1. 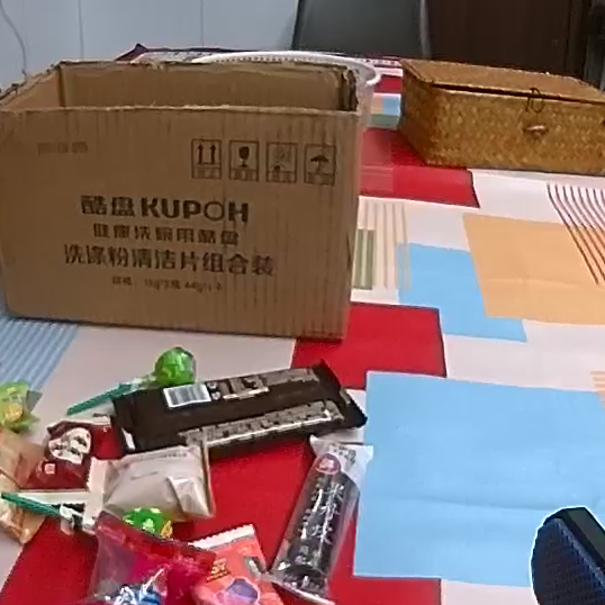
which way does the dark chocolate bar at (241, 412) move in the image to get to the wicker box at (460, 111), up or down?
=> up
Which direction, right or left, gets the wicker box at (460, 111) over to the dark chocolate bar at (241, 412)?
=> left
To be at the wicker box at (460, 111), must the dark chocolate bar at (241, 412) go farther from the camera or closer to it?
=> farther
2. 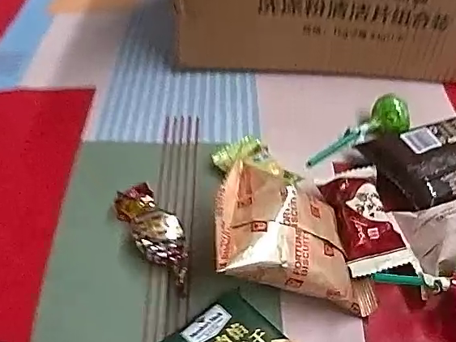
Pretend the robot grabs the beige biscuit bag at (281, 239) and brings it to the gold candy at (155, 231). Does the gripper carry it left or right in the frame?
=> left
